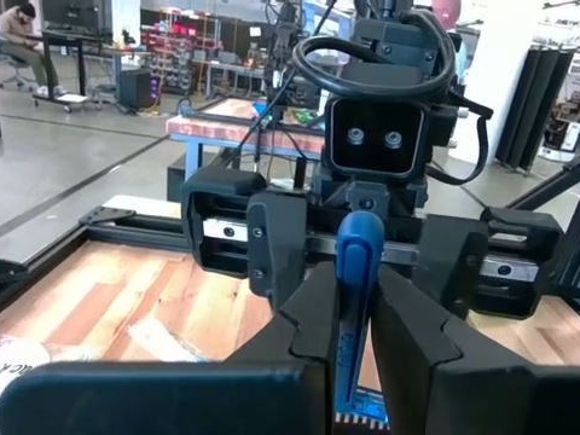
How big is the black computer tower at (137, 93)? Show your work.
Real span ≈ 40.7 cm
Opposite edges: (137, 69), (137, 109)
Span in pixels = 109 − 69 = 40 px
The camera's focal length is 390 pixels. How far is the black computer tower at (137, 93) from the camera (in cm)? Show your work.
Depth = focal length × real span ÷ span in pixels = 390 × 40.7 ÷ 40 = 396.8 cm
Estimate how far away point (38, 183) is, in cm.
256.9
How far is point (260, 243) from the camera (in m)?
0.188
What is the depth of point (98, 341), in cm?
38.1
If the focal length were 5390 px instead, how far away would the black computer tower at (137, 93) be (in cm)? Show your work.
Depth = focal length × real span ÷ span in pixels = 5390 × 40.7 ÷ 40 = 5484.3 cm
